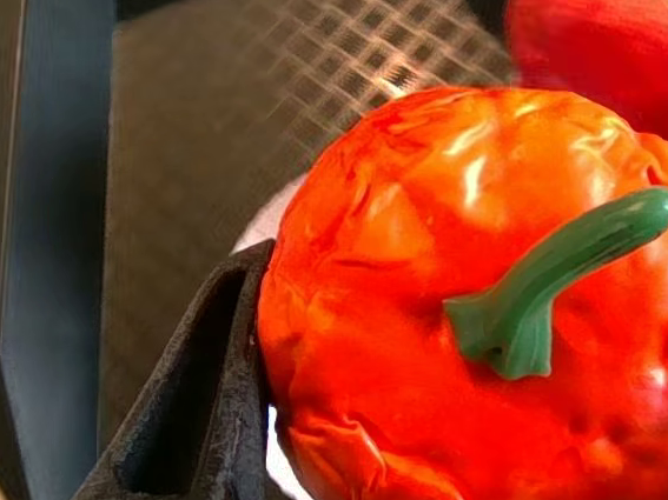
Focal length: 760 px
does point (x=156, y=186) sit further than 0.7 m away from the lens
Answer: No
Is distance camera to point (x=85, y=119) smaller than 0.5 m?
Answer: Yes
From the camera, how far is point (x=41, y=293)?
Answer: Around 0.249 m
I want to know how far point (x=215, y=240) is from the camera.
Answer: Around 0.265 m
What's the difference between how far point (x=292, y=48) is and how far point (x=0, y=454) is from the camera?
Answer: Around 0.055 m
Need depth of point (x=92, y=135) from the camera.
Answer: Around 0.286 m
